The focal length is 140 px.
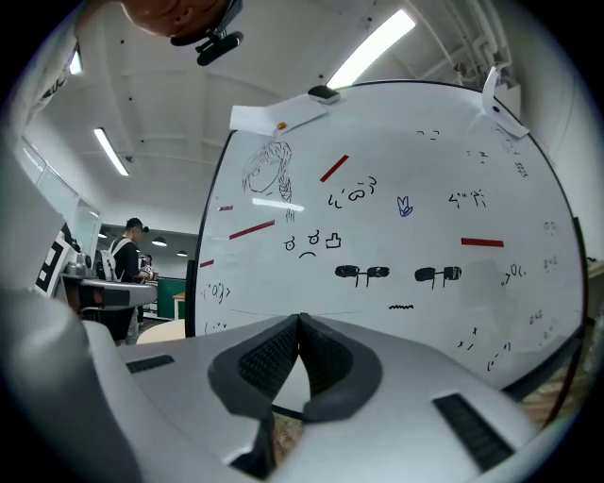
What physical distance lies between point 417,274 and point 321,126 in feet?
1.297

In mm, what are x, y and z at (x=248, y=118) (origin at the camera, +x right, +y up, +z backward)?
(-182, 430, -381)

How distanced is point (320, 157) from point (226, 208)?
27.2cm

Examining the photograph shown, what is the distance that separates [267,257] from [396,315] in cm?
23.8

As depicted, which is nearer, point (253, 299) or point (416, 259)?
point (416, 259)

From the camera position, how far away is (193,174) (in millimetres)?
2999

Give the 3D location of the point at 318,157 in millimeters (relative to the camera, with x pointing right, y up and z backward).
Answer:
(38, 191, -287)

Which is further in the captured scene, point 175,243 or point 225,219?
point 175,243

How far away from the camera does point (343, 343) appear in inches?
2.56

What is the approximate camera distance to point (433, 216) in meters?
0.178

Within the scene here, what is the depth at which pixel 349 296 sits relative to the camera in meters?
0.200

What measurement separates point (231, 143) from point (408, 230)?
0.646 meters

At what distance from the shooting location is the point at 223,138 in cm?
224.0

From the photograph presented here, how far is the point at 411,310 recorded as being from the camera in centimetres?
16.1

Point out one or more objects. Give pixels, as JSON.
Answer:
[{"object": "person", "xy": [124, 254]}]

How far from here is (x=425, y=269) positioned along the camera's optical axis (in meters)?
0.168

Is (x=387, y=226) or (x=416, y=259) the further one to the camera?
(x=387, y=226)

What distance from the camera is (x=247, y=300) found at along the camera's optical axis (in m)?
0.261
